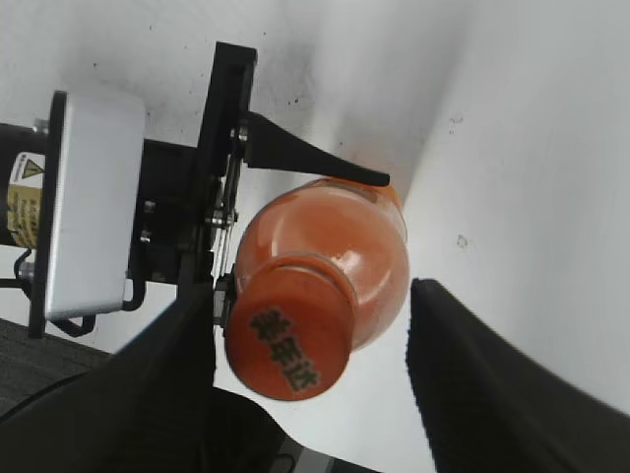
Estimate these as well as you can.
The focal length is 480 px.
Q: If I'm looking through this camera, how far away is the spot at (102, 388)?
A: 7.5 cm
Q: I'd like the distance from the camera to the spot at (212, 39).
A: 35.3 cm
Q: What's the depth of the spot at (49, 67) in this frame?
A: 37.4 cm
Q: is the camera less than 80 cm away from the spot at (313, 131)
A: yep
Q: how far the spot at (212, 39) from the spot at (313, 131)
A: 10.0 cm
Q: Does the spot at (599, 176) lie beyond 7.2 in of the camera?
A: yep
